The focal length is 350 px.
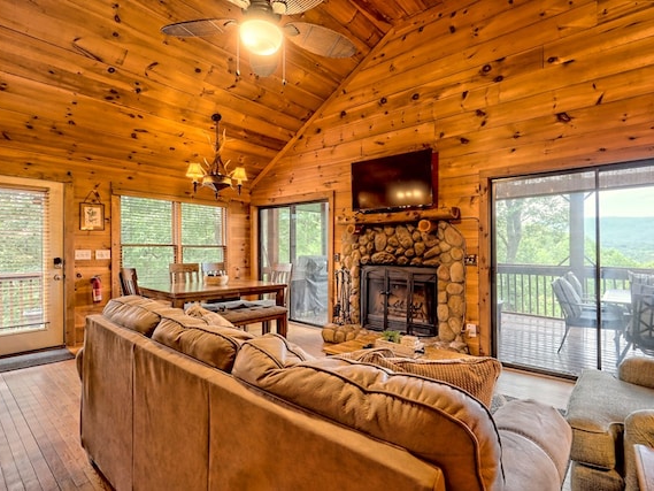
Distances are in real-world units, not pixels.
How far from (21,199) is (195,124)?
2.20m

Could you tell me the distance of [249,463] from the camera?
0.97 meters

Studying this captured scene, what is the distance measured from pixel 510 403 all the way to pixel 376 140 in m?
3.93

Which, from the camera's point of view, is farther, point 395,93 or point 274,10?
point 395,93

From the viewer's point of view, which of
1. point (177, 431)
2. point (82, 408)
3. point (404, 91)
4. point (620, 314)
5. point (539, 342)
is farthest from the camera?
point (404, 91)

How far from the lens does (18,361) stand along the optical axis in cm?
394

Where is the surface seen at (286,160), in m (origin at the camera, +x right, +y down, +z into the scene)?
(-0.66, -1.41, 5.87)

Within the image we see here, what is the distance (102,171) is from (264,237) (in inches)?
103

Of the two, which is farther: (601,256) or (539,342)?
(539,342)

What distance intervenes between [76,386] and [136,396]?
7.87ft

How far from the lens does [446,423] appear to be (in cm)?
70

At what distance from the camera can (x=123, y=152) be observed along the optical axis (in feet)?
15.7

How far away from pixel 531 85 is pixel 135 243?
5326mm

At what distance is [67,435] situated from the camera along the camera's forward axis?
243cm

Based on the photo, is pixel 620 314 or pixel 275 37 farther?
pixel 620 314

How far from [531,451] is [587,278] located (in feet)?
9.61

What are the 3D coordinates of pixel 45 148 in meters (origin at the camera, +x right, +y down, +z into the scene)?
(-3.35, -1.15, 4.27)

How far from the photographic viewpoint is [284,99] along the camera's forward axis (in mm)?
4880

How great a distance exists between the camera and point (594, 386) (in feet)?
6.46

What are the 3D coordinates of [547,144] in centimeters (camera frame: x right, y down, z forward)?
(214, -98, 339)

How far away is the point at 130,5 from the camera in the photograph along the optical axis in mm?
3211

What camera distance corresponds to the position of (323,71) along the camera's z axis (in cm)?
469

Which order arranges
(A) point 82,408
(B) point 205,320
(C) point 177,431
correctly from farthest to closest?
1. (A) point 82,408
2. (B) point 205,320
3. (C) point 177,431
